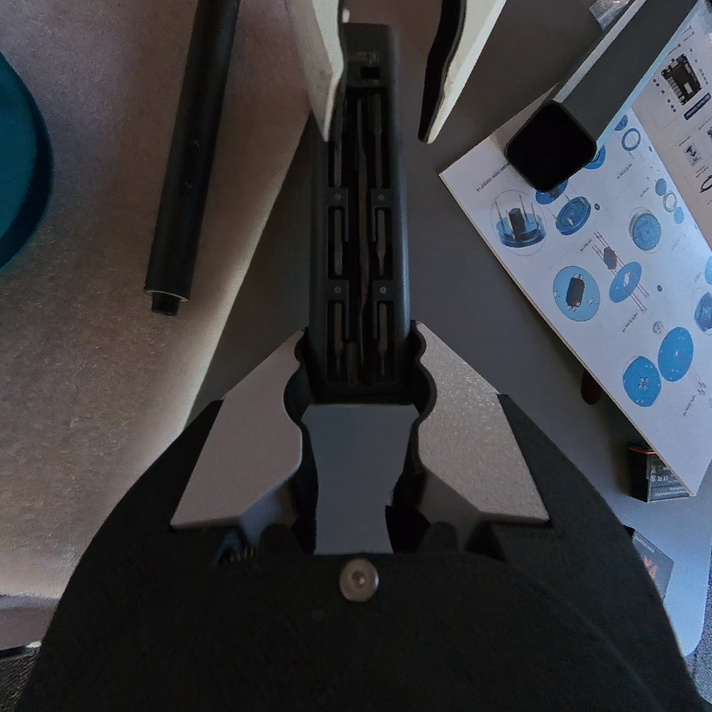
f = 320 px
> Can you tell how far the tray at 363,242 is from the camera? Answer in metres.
Roughly 0.127 metres.
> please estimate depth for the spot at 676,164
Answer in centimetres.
The spot at 676,164 sits about 27.4 centimetres away.
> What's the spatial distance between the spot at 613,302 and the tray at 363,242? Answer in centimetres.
I get 21.3 centimetres.
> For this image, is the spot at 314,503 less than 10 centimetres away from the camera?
no
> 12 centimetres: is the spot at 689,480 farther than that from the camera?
yes
